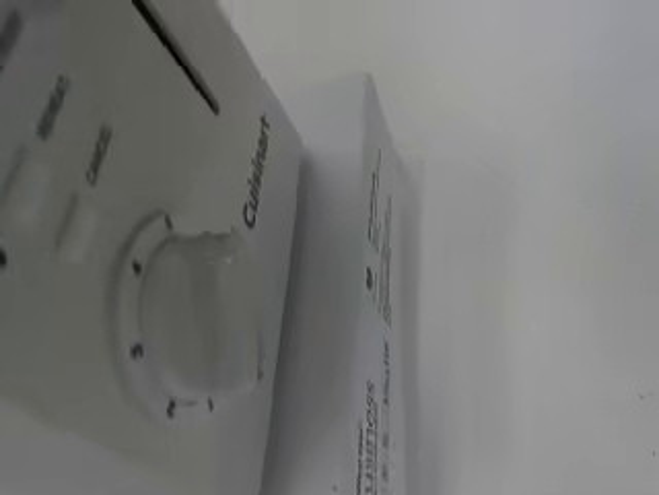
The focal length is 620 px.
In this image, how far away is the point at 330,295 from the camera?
210 mm

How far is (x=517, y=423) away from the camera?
228mm

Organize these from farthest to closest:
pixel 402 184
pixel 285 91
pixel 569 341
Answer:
pixel 285 91
pixel 402 184
pixel 569 341

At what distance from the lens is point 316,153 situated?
244 millimetres

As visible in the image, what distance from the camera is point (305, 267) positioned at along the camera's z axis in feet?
0.716

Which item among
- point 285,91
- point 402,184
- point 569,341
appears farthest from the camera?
point 285,91

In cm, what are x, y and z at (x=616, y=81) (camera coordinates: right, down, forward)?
(13.1, -7.7, 29.1)

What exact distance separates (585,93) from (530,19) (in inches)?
2.42

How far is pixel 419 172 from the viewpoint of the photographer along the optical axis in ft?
0.991

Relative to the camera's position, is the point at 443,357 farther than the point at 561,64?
No

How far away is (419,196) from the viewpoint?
294 millimetres

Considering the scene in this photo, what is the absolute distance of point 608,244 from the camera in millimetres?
252

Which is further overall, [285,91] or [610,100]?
[285,91]

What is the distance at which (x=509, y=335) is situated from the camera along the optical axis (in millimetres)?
246

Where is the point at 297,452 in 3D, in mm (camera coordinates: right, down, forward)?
(-10, 61, 186)

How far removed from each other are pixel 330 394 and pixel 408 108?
0.598 ft

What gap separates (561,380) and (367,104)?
5.14 inches

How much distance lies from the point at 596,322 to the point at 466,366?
51mm

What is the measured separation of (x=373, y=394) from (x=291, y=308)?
40 mm

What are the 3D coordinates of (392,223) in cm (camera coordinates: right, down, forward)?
(2.6, -1.0, 26.8)

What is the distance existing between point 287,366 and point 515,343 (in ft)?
0.313

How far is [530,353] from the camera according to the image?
23.9cm
